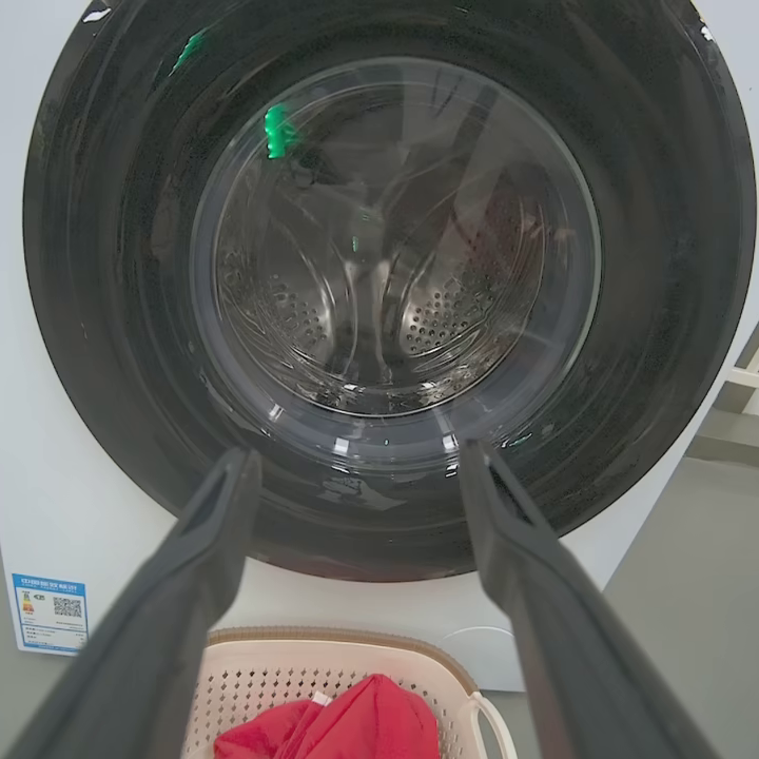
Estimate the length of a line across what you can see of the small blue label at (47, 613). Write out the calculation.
Physical size ≈ 6.7 cm
Edge pixels: (18, 613), (88, 613)
Size in the image = 88 - 18 = 70 px
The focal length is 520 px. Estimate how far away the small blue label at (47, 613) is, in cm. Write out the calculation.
Depth = focal length × physical size / size in the image = 520 × 6.7 / 70 = 49.8 cm
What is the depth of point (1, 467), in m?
0.406
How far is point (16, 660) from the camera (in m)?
0.502
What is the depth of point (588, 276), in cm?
35.9
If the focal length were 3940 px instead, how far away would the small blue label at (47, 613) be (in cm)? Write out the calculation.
Depth = focal length × physical size / size in the image = 3940 × 6.7 / 70 = 377.1 cm
